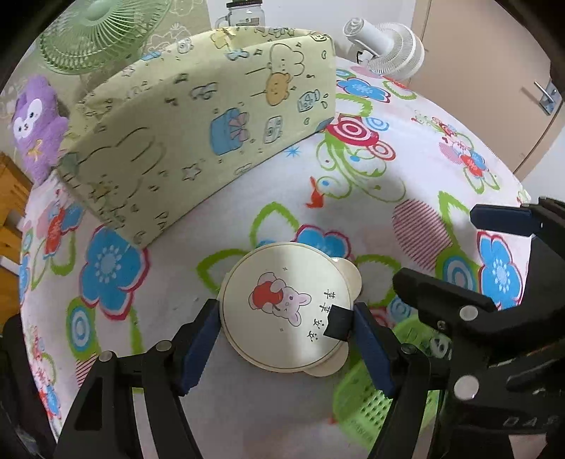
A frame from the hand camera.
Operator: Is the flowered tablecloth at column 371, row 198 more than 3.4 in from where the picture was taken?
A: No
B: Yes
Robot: B
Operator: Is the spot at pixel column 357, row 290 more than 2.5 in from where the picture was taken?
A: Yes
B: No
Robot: A
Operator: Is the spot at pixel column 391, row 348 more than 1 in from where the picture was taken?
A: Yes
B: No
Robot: A
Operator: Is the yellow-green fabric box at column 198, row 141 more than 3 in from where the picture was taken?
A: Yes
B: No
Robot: A
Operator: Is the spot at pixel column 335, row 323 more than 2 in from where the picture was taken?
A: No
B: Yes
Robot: B
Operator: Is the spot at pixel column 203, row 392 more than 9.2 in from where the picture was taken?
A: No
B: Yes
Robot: A
